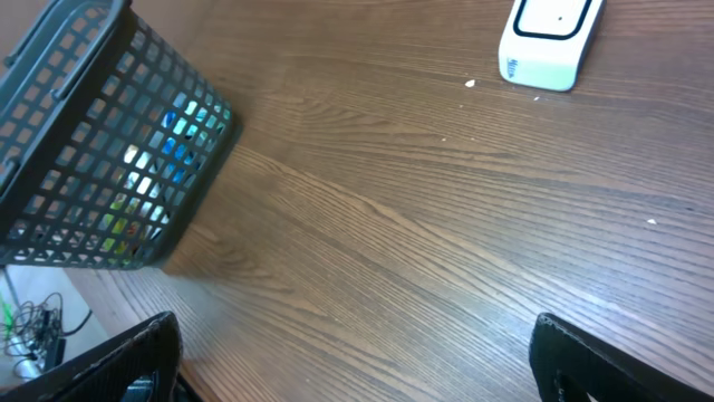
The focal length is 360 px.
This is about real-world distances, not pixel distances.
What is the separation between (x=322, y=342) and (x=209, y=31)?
811 millimetres

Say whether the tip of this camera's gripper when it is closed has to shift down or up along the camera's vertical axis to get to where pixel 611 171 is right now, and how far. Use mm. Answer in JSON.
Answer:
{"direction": "up", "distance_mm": 65}

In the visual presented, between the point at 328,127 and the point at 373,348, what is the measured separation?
34.4 centimetres

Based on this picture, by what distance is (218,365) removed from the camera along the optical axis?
53.4 cm

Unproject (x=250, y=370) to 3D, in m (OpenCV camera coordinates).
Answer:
(-0.145, 0.240, 0.506)

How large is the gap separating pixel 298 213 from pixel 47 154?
325 mm

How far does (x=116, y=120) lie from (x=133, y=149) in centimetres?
6.3

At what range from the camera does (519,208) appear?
1.358ft

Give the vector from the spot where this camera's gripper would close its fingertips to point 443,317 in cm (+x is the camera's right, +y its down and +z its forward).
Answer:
(10.2, 10.0, 31.6)

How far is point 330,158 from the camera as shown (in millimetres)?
570

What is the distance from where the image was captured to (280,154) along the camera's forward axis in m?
0.626

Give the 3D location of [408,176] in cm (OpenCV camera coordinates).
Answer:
(7.5, -3.0, 49.5)

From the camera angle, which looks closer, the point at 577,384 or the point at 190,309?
the point at 577,384

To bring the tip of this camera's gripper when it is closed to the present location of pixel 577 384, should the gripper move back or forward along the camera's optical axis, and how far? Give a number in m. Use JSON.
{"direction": "back", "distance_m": 0.018}

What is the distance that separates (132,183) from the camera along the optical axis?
55.0 centimetres

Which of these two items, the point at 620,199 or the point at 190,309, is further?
the point at 190,309

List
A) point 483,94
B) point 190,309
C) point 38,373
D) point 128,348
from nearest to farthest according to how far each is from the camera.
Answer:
point 128,348
point 483,94
point 190,309
point 38,373

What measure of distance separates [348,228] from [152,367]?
0.430 meters

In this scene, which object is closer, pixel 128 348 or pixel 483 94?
pixel 128 348

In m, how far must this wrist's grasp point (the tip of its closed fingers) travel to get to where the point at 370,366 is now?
0.374

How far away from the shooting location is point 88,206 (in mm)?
510

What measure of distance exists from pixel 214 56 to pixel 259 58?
0.157 metres

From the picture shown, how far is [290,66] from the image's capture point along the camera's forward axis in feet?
2.290

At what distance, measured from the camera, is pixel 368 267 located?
0.476 meters

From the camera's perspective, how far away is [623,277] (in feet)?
1.139

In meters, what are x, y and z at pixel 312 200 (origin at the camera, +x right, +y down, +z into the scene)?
(-0.063, 0.002, 0.558)

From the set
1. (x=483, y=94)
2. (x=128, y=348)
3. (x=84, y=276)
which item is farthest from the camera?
(x=84, y=276)
